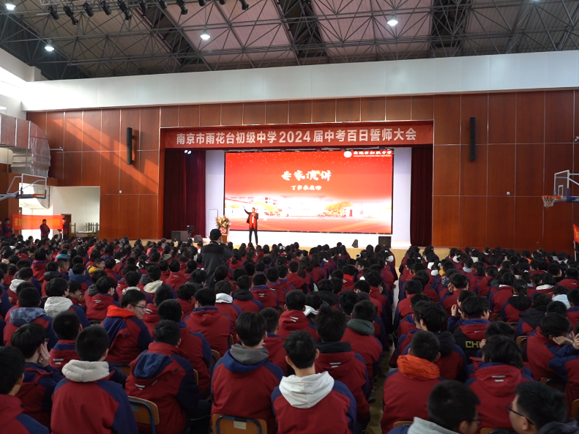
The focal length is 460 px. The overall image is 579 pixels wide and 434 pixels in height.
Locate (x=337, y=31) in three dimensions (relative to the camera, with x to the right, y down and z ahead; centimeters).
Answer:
(161, -625, 1568)

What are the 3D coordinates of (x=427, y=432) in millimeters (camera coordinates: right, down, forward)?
(443, 692, 1514)

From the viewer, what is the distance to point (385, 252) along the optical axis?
8.37m

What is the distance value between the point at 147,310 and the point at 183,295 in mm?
683

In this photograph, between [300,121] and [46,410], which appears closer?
[46,410]

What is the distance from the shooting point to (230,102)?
1536cm

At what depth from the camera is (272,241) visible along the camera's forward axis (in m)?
16.3

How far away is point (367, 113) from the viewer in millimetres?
14554

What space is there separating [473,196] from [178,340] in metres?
13.4

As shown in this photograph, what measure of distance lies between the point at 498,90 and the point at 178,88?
10.1 meters

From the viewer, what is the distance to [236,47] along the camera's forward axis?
16555mm

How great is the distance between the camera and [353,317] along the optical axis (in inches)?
123

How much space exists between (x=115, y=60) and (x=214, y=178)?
18.4ft

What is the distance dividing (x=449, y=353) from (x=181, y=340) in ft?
5.05

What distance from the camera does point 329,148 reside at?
15401 millimetres

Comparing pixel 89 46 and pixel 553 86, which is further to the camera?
pixel 89 46

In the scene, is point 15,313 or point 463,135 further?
point 463,135

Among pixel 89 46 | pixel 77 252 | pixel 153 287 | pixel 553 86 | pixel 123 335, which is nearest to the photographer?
pixel 123 335

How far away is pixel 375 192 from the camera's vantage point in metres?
15.6

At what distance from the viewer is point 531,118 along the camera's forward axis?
14.0 meters

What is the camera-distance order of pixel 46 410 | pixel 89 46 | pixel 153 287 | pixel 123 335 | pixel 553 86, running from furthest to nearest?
pixel 89 46
pixel 553 86
pixel 153 287
pixel 123 335
pixel 46 410

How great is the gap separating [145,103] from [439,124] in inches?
383

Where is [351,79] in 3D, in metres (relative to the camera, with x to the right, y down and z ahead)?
(1.91, -4.26, 14.47)
